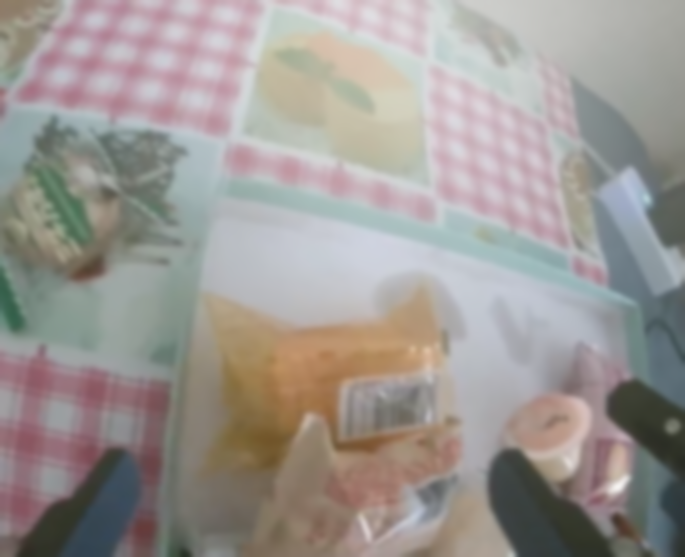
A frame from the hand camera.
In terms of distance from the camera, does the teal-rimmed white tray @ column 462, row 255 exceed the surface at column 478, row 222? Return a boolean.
False
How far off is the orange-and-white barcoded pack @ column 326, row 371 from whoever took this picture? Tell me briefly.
Around 6.1 inches.
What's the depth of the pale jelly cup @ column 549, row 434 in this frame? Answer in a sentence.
It's roughly 8.3 inches from the lens.
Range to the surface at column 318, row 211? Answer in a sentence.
I'd say 8.1 inches.
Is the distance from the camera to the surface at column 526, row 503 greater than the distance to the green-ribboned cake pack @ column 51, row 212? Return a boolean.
False
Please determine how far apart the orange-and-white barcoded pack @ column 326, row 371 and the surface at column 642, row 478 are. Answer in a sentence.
I get 9.9 inches.
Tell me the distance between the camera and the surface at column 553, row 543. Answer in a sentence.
I'd say 2.8 inches.
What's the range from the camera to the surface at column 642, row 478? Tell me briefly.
9.6 inches from the camera.
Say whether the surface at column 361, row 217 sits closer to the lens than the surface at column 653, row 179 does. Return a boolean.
True
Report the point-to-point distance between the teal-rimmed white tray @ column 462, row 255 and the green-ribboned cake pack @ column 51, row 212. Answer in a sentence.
It's about 7.9 inches.
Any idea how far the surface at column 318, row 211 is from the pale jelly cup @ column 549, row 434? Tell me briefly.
Approximately 6.3 inches.
